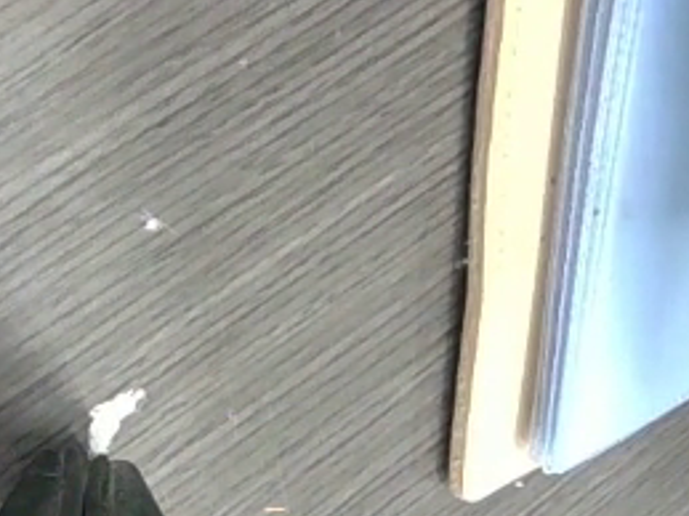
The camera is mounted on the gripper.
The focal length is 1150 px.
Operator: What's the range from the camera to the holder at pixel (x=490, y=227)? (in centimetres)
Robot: Roughly 17.8 cm
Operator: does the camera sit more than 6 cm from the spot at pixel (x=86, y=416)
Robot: Yep
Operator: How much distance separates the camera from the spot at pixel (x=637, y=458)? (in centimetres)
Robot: Roughly 23.8 cm
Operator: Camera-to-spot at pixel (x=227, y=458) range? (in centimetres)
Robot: Roughly 16.5 cm
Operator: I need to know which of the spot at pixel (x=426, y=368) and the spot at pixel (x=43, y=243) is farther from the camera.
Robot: The spot at pixel (x=426, y=368)
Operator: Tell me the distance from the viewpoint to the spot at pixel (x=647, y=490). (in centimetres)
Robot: Roughly 24.6 cm
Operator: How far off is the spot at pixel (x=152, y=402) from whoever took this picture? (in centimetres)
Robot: Roughly 15.2 cm
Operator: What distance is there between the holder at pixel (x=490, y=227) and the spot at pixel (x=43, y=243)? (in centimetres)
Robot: Roughly 7.2 cm
